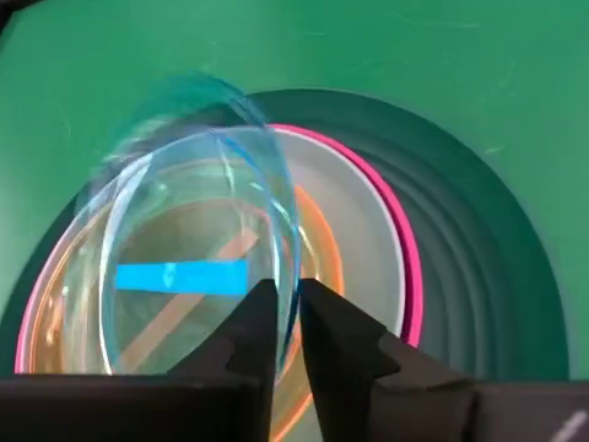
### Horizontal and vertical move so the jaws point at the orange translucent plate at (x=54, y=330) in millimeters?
left 95 millimetres, then down 46 millimetres

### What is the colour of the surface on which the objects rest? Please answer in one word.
Green

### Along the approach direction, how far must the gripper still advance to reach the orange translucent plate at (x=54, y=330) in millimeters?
49 millimetres

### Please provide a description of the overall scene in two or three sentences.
A black gripper is positioned over several round, dish-like items layered on top of one another on a green surface. A large dark green round item lies at the bottom, with pink-rimmed, orange translucent and clear bluish round items above it. A bright blue strip and a pale orange strip are visible through the transparent item.

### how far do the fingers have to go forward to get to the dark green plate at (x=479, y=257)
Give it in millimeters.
50 millimetres

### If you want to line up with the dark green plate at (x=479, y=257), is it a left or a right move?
right

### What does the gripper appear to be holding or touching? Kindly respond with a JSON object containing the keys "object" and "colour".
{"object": "transparent round dish-like item, gripped at its rim", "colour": "clear light blue"}

